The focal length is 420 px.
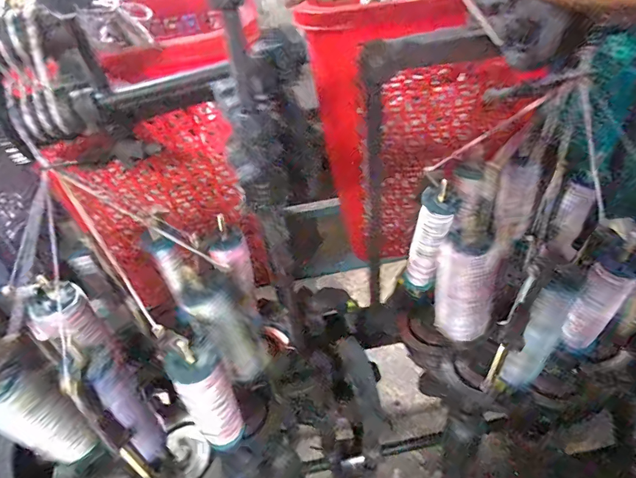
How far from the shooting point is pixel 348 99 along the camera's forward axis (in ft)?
2.089

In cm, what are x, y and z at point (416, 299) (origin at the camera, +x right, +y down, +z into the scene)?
(14.8, 9.0, 62.8)

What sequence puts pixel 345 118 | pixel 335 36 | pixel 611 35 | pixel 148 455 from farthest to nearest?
1. pixel 345 118
2. pixel 335 36
3. pixel 148 455
4. pixel 611 35

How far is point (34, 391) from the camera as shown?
0.418m

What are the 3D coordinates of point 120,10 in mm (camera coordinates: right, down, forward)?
(-292, -338, 623)

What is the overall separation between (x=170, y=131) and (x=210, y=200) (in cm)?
12.8

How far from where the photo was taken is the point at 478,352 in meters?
0.541

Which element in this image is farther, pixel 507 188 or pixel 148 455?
pixel 507 188

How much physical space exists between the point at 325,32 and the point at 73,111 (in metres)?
0.345

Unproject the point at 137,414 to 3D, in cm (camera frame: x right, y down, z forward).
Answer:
(-18.9, 18.3, 44.0)

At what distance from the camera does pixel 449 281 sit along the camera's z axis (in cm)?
46.7

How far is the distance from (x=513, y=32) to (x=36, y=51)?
0.390 metres

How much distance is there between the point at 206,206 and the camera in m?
0.678

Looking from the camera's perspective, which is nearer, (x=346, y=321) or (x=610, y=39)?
(x=610, y=39)

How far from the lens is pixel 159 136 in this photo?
22.99 inches

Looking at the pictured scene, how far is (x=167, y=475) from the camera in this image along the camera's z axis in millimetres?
481

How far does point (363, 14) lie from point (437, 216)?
10.15 inches

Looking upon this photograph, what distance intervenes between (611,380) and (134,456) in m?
0.567

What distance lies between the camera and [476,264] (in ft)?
1.438

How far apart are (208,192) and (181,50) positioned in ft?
0.740

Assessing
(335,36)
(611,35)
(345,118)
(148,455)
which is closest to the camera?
(611,35)

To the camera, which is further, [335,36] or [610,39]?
[335,36]

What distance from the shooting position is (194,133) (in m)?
0.600
